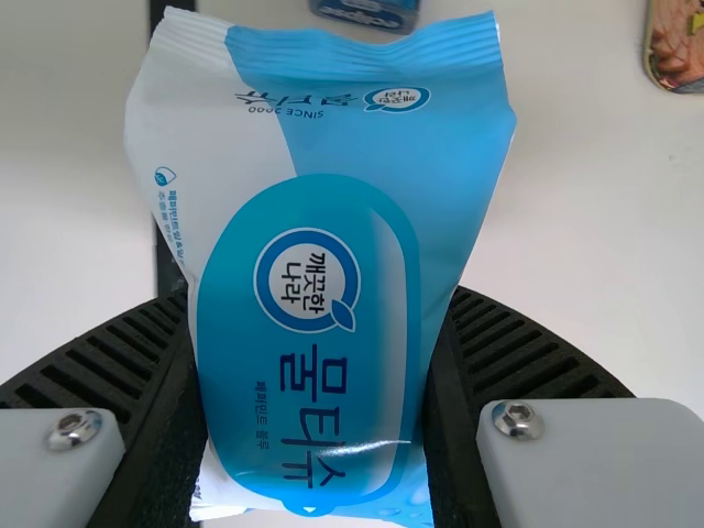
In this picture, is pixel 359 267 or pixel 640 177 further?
pixel 640 177

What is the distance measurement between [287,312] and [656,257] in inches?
6.96

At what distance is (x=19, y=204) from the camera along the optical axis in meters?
0.171

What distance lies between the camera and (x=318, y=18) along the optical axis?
0.165 meters

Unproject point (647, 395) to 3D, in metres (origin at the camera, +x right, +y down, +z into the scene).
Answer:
(0.133, 0.060, 0.194)

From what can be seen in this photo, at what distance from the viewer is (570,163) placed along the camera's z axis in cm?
17.7

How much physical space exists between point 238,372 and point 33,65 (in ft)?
0.530

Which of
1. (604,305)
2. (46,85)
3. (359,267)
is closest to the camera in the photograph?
(359,267)

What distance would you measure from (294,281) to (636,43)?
0.180 meters

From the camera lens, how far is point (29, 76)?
0.541 feet

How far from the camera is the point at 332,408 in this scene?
0.275ft

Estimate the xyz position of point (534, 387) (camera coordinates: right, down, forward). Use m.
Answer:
(0.032, 0.022, 0.075)

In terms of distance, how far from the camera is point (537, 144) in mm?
176

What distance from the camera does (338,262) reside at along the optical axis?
0.079 metres

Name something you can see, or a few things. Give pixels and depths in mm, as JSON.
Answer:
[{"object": "wet wipes pack", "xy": [309, 265], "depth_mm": 79}]

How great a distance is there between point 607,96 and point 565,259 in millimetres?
68

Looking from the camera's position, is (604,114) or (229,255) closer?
(229,255)

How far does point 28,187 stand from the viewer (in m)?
0.170
